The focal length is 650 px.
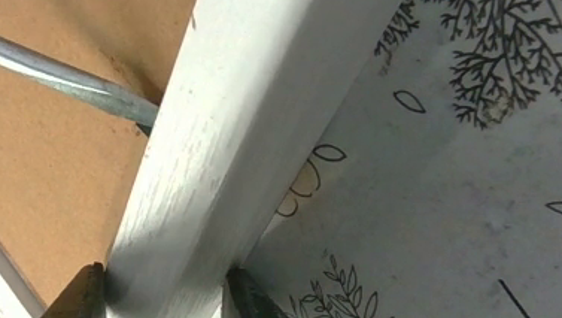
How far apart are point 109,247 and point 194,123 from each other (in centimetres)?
5.4

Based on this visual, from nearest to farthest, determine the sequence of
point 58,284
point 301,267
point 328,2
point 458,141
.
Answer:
1. point 328,2
2. point 458,141
3. point 301,267
4. point 58,284

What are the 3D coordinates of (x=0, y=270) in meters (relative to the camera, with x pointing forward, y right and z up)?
(0.181, -0.084, -0.033)

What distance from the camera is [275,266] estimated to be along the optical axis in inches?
5.52

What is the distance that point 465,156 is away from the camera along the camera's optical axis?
0.343 feet

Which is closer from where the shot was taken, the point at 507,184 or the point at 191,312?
the point at 507,184

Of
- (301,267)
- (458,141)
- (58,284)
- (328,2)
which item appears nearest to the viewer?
(328,2)

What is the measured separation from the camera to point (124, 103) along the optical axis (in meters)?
0.12

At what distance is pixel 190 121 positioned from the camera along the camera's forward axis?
10.2 cm

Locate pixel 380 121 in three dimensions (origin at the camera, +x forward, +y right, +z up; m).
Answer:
(0.112, 0.016, 0.006)

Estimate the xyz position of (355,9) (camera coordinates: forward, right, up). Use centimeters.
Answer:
(9.1, 0.9, 2.0)

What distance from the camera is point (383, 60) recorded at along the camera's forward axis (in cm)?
10.8

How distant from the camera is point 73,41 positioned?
12.5 cm

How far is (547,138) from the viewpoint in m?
0.10

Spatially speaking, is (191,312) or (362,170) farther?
(191,312)

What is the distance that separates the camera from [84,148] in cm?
13.4

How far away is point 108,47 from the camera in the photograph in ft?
0.39

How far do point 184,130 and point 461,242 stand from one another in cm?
4.8

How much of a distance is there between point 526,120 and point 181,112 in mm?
50

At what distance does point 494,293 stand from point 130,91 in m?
0.07

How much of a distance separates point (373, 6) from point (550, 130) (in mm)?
30

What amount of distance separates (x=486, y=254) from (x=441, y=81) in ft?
0.09

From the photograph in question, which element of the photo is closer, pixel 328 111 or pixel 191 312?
pixel 328 111
